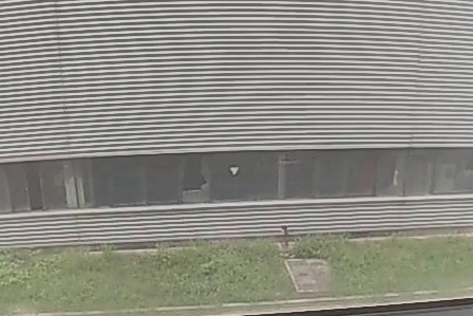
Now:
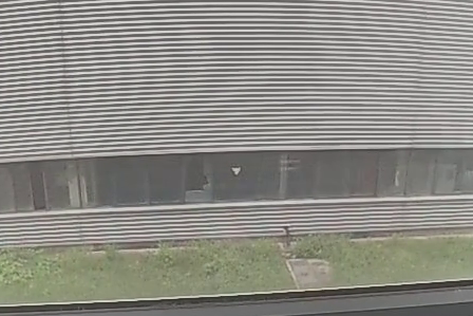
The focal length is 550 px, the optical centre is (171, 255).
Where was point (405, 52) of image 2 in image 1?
[419, 55]
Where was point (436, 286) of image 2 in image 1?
[451, 304]
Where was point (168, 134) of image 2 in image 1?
[161, 145]
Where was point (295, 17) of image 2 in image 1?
[299, 17]
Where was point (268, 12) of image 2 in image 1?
[270, 11]
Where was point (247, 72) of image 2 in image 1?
[247, 77]
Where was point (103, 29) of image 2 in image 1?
[90, 30]
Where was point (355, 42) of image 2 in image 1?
[364, 45]
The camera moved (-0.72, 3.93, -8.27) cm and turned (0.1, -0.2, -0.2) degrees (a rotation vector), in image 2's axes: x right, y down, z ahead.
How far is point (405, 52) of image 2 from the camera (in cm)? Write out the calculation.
Match in image 1: (419, 55)
Lens distortion: too large to triangulate
Depth ≈ 100.0 cm
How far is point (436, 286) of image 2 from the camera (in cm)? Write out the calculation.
Match in image 1: (451, 304)
Lens distortion: too large to triangulate
Depth ≈ 122.7 cm
